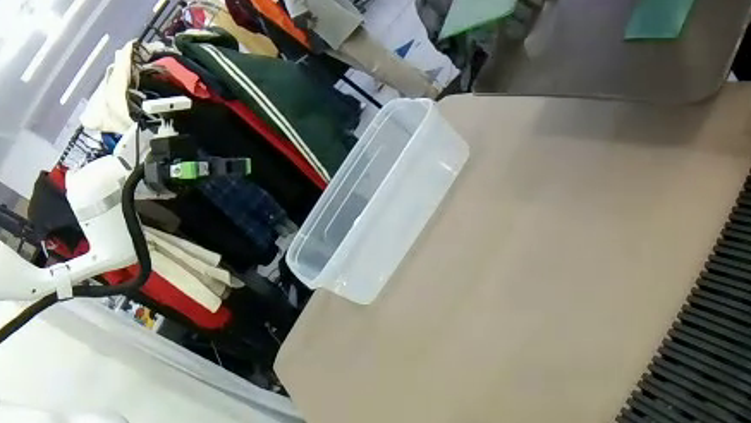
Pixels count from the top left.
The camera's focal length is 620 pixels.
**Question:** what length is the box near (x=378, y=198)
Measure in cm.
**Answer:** Approximately 29.7cm

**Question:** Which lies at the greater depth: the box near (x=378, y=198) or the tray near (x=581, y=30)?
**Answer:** The box

